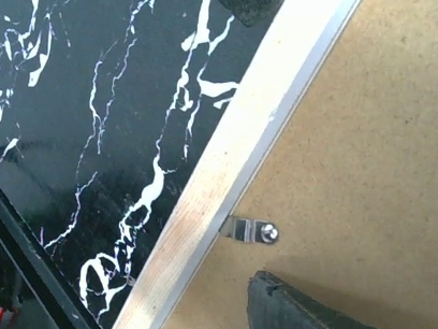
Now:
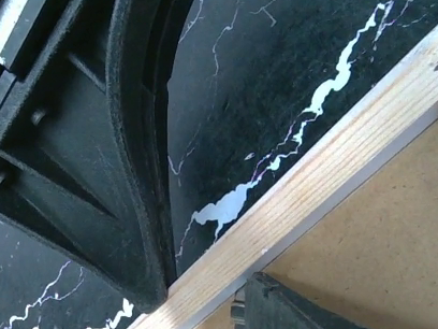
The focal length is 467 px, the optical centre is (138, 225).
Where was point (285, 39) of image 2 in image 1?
out of view
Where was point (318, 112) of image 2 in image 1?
out of view
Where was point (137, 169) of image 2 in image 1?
moved
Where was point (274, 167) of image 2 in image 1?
out of view
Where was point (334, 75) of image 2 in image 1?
out of view
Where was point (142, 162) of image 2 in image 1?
moved
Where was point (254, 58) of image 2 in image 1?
out of view
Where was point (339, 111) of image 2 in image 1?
out of view
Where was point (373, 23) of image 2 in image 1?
out of view
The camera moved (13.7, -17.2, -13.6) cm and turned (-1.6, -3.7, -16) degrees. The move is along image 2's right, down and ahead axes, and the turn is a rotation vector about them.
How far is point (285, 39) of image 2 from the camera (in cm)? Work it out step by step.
Match in image 1: out of view, so can't triangulate
Estimated depth ≈ 16.6 cm
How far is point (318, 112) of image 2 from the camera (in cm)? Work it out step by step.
Match in image 1: out of view, so can't triangulate
Estimated depth ≈ 15.4 cm
